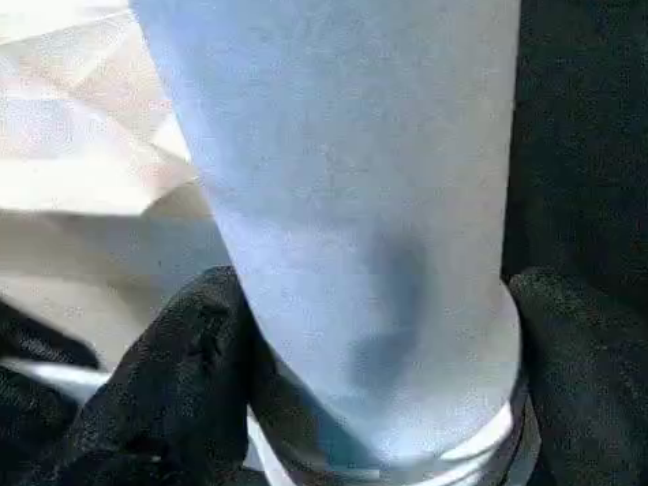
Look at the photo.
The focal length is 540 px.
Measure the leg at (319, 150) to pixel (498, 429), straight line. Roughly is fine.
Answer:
6 cm
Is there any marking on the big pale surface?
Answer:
It is mostly plain, with a soft, dark, shadowy smudge toward its lower part.
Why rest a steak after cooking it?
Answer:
Resting helps the meat keep more of its juices when it is cut.
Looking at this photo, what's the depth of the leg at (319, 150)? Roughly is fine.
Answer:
6 cm
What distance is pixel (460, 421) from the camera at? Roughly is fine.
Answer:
9 cm
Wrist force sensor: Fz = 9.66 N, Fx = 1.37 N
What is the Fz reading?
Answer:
9.66 N
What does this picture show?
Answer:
A close-up of a large, smooth, pale object between two dark gripper fingers, with creased light-colored material at the left.
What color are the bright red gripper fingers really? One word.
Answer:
Black
